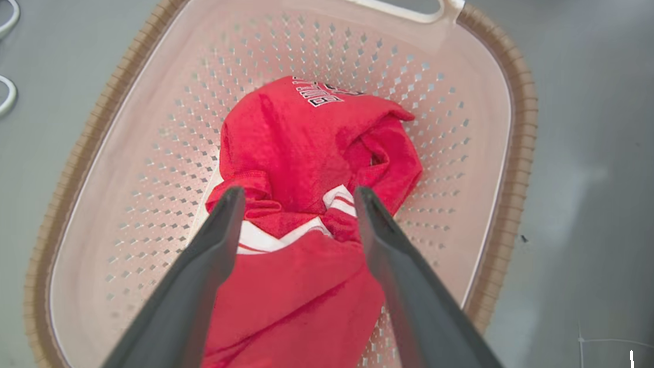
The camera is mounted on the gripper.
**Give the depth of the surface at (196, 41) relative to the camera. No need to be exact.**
Estimated at 0.19 m.

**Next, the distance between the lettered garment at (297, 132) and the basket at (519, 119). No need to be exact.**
0.14 m

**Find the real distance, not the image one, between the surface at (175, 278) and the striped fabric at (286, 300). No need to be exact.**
Best guess: 0.11 m.

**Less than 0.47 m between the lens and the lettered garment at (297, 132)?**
yes

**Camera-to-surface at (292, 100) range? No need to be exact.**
Looks like 0.23 m.

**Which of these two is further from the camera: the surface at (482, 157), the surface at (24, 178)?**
The surface at (24, 178) is the farther one.

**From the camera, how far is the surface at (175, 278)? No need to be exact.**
0.07 m.

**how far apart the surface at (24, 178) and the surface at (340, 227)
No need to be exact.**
I get 0.40 m.

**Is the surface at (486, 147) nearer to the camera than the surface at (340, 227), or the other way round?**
The surface at (486, 147) is closest.

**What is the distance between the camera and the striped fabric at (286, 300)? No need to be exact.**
0.16 m.

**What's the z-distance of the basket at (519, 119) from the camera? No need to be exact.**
Roughly 0.15 m from the viewpoint.

